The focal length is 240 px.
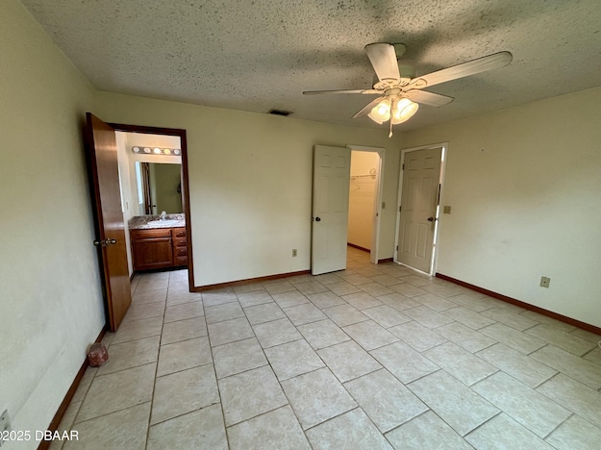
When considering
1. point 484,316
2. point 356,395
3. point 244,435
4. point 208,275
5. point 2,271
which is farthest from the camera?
point 208,275

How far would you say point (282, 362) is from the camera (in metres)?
1.92

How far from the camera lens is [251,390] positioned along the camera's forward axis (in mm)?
1648

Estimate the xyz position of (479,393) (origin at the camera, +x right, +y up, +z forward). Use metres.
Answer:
(1.21, -1.14, 1.65)

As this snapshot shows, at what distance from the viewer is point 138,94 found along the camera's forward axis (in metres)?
2.61

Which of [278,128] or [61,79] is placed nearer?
[61,79]

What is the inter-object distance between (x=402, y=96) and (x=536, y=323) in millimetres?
2694

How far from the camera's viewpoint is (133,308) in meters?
2.75

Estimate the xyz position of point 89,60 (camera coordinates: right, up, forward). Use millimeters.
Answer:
(-1645, 1287, 1892)

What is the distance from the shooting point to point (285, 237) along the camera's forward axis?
3646mm

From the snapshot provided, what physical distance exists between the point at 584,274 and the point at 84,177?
15.6ft

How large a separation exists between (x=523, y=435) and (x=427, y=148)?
354cm

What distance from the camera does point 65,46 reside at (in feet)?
5.59

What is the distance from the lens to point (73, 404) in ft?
4.99

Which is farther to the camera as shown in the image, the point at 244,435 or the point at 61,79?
the point at 61,79

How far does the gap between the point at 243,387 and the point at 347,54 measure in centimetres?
249

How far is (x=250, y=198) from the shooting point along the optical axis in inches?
131

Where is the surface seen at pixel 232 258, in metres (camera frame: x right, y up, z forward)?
(-0.94, -0.46, 3.34)

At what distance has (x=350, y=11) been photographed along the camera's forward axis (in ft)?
4.46

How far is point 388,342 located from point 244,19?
8.64ft

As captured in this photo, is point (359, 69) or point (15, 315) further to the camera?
point (359, 69)

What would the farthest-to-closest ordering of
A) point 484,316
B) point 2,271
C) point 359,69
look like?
point 484,316 > point 359,69 > point 2,271

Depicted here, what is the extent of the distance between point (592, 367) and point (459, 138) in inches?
108
